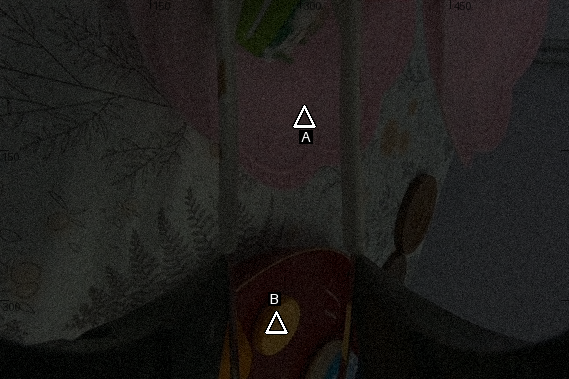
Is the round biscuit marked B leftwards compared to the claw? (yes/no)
Yes.

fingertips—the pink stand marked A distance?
0.14 m.

